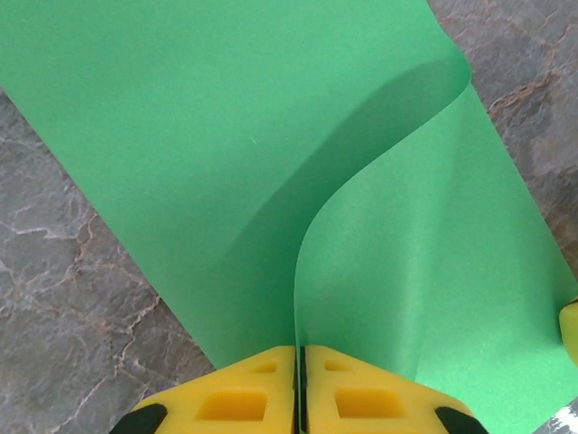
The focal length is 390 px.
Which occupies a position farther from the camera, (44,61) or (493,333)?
(493,333)

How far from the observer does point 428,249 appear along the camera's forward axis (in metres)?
0.101

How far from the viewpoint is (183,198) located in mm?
90

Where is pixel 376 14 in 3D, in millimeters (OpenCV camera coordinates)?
(22, -50, 96)

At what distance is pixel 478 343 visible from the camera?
0.107 m

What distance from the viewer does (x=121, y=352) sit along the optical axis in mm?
92

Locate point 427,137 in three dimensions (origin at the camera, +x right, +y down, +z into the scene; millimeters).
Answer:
(35, -20, 99)

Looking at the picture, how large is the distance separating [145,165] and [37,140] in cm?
2.4

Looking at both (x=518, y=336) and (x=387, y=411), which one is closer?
(x=387, y=411)

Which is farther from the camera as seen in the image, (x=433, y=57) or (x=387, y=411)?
(x=433, y=57)

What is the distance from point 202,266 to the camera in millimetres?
92

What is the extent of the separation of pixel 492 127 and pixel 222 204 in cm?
7.4

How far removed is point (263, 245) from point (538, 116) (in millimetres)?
83

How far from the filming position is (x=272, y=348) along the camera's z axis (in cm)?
8.7

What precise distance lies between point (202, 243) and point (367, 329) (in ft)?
0.152

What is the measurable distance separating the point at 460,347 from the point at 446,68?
0.246 ft

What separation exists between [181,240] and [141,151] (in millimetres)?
22

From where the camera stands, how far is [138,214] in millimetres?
89

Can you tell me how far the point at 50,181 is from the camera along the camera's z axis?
0.087 metres

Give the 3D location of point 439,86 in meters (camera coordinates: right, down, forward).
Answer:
(0.039, -0.034, 0.100)

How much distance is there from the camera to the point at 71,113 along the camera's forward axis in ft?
0.280
